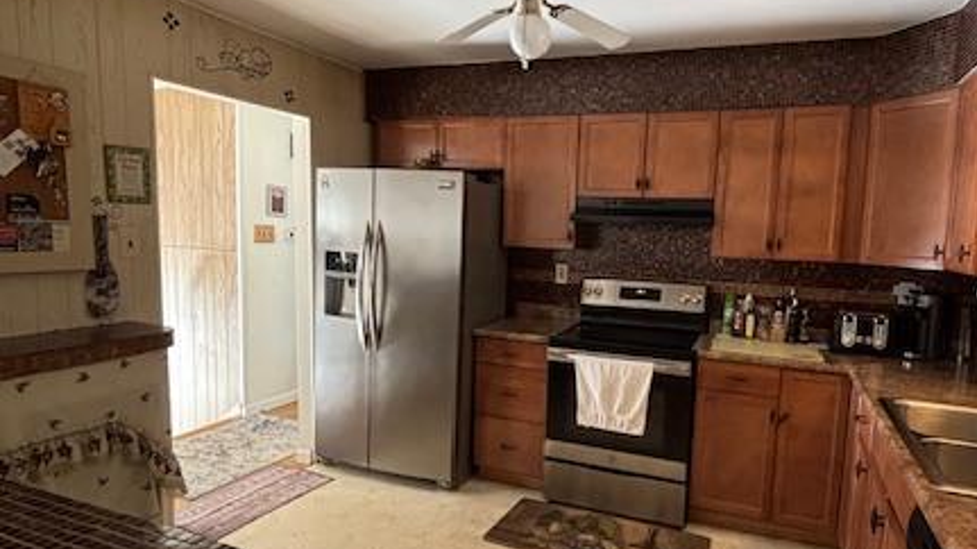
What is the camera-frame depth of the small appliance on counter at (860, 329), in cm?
302.0
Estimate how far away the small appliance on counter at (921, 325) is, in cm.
287.2
